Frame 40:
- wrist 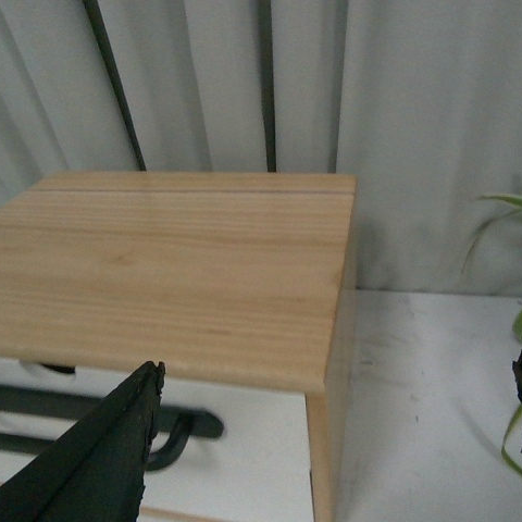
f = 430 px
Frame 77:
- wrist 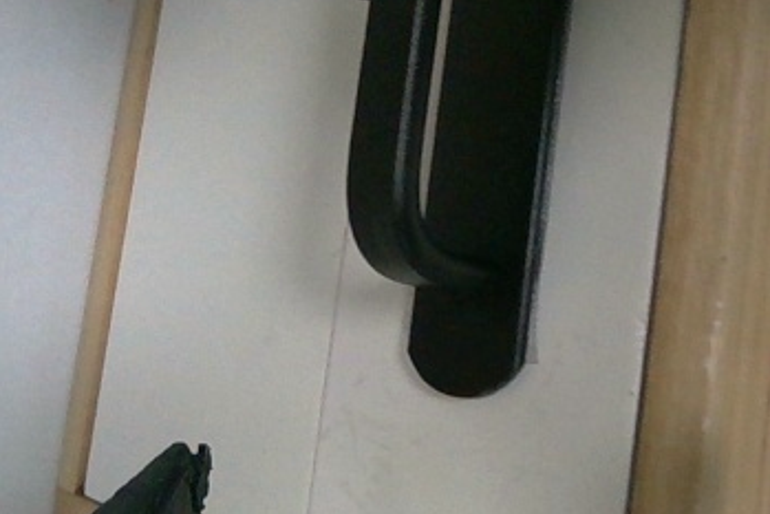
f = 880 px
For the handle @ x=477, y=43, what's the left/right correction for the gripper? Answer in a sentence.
The side-to-side move that centers the gripper on the handle @ x=477, y=43 is 0.4 cm left.
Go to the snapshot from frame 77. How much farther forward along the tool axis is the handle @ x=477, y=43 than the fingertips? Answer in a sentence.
The along-axis distance from the fingertips to the handle @ x=477, y=43 works out to 8.9 cm.
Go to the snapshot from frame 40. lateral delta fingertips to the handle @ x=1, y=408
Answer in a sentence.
The arm's lateral step to align the jaws with the handle @ x=1, y=408 is 20.0 cm left.
